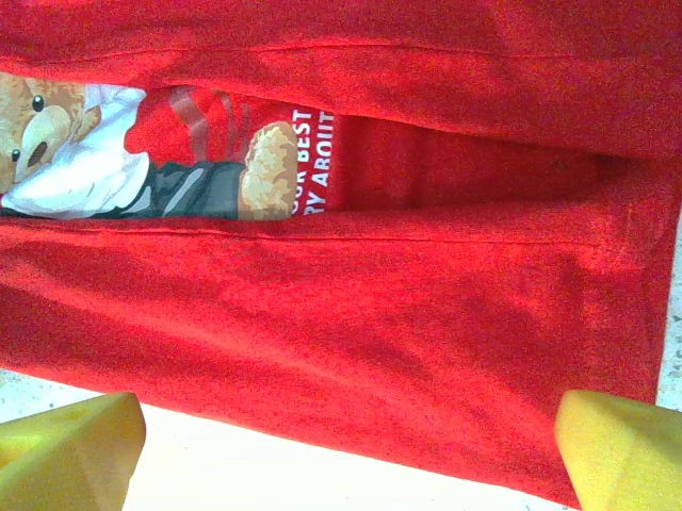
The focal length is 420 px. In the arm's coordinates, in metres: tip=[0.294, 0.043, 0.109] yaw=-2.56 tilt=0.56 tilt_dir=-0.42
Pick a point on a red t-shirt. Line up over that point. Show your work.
Red t-shirt: at (373, 320)
Spot straight below the gripper: (413, 342)
Offset right in the picture ≈ -0.017 m
Offset up in the picture ≈ 0.009 m
Picture right, in the arm's axes = (cos(yaw), sin(yaw)) = (cos(-2.56), sin(-2.56)) = (-0.836, -0.549)
Picture up, in the arm's axes = (-sin(yaw), cos(yaw)) = (0.549, -0.836)
Move = offset right × picture right + offset up × picture up = -0.017 × (-0.836, -0.549) + 0.009 × (0.549, -0.836) = (0.019, 0.002) m
Target = tip + move = (0.294, 0.043) + (0.019, 0.002) = (0.313, 0.045) m
Distance to move = √(0.019² + 0.002²) = 0.019 m
Lined up already (within 0.02 m)? 0.019 < 0.02, so yes
